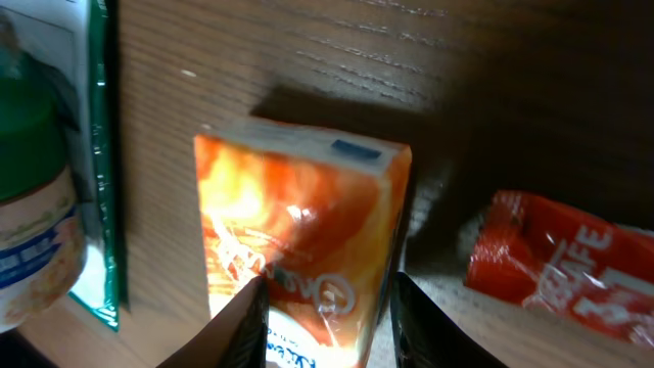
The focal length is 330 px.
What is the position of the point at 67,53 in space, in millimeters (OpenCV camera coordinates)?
(-90, -45, 115)

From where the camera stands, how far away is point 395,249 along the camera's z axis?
3.92 inches

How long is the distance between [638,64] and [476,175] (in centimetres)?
3.5

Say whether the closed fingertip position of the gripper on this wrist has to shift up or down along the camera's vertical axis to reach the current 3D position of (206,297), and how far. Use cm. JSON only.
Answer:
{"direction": "down", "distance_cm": 1.9}

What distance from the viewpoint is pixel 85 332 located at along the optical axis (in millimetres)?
242

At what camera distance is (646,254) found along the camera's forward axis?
6.2cm

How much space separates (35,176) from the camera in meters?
0.12

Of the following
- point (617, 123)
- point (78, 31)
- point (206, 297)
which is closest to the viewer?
point (617, 123)

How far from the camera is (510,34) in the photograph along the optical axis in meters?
0.07

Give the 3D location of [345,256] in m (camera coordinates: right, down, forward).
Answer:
(0.005, 0.017, 0.078)

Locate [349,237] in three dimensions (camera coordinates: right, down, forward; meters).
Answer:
(0.006, 0.013, 0.076)

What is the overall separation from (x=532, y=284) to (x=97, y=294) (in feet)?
0.67

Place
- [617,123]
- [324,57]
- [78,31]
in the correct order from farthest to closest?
[78,31]
[324,57]
[617,123]

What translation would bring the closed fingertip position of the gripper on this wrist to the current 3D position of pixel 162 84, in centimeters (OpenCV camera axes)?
(-5.6, -6.9, 2.0)

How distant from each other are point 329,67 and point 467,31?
0.03 metres

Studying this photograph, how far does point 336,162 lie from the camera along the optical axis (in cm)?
7.5

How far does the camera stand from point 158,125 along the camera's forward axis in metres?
0.12

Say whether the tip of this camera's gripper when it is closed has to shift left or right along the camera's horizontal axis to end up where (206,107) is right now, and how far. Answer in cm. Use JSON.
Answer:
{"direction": "left", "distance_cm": 3.9}

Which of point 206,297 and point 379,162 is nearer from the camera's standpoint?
point 379,162

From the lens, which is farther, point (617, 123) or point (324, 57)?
point (324, 57)

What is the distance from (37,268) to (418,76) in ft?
0.50

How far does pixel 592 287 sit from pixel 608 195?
0.066 ft

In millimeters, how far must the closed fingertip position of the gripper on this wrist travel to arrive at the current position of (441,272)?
36

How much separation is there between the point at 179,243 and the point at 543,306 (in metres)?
0.14

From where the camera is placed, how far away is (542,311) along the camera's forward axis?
8.8 centimetres

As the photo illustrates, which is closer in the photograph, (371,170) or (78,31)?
(371,170)

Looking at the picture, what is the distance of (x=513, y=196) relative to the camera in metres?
0.07
